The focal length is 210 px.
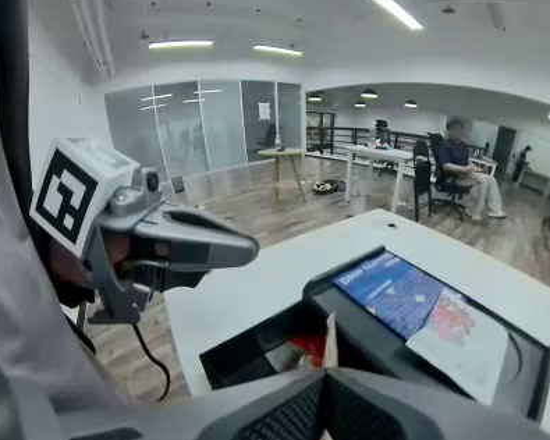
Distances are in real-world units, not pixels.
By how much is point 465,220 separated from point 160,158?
5.837 metres

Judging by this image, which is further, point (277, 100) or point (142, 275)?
point (277, 100)

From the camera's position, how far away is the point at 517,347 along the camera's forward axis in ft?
0.287

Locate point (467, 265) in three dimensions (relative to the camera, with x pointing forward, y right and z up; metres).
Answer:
(0.304, 0.383, -0.076)

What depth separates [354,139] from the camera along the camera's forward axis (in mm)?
4966

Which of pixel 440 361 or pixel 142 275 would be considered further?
pixel 142 275

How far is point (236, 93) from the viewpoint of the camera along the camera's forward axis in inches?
200.39

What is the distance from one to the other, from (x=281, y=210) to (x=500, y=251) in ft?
8.723

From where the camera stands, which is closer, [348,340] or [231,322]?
[348,340]

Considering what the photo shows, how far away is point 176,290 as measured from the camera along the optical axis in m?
0.351

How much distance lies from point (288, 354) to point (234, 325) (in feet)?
0.318

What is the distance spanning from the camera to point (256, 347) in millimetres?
199

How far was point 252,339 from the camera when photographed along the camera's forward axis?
0.192m

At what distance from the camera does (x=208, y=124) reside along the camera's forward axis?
500.0 centimetres

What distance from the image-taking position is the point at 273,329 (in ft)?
0.658

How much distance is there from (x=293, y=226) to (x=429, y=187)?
177.0cm

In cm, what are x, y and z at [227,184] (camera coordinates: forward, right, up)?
(420.9, -91.4, 68.8)

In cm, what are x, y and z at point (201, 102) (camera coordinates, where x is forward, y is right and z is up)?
(482.4, -176.9, 272.7)

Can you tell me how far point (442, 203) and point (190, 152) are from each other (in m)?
5.204

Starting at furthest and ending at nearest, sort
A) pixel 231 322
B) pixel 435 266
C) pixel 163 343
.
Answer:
pixel 163 343 → pixel 435 266 → pixel 231 322

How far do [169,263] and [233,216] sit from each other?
258.5 centimetres

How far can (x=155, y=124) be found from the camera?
177.64 inches

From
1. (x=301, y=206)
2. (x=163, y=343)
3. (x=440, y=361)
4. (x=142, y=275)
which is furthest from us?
(x=301, y=206)
